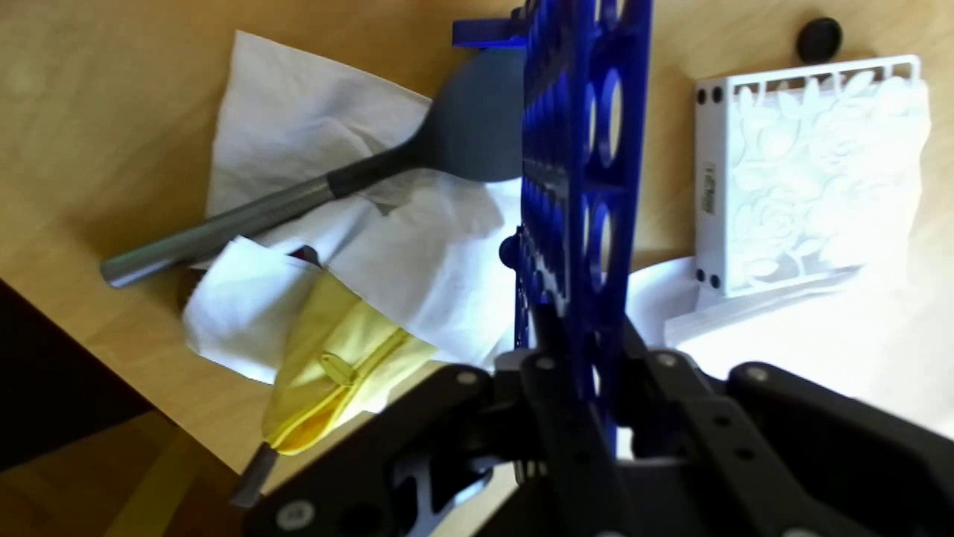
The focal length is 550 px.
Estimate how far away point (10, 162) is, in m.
0.346
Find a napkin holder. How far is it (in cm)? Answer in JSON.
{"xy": [791, 180], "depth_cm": 40.1}
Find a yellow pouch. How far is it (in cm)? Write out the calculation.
Position in the image: (312, 374)
Edges: (278, 453), (379, 312)
Size in the image = sqrt((379 - 278)^2 + (453 - 312)^2) = 173 px
Actual size ≈ 10.8 cm
Distance = focal length * actual size / size in the image = 550 * 10.8 / 173 = 34.3 cm
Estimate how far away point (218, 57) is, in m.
0.346
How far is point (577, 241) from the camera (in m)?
0.128
